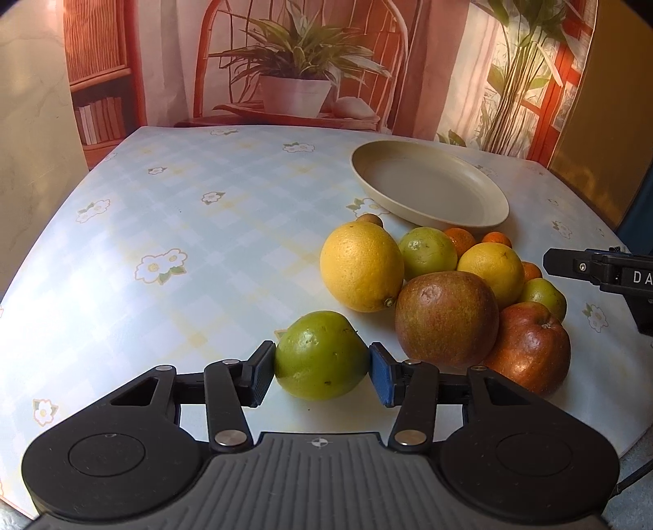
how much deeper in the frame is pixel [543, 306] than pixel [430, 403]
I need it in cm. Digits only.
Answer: 8.0
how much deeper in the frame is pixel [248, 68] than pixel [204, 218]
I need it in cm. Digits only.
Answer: 21.2
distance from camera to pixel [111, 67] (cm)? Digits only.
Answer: 40.6
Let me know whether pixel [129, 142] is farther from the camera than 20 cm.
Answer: yes
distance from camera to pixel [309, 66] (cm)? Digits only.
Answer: 48.6
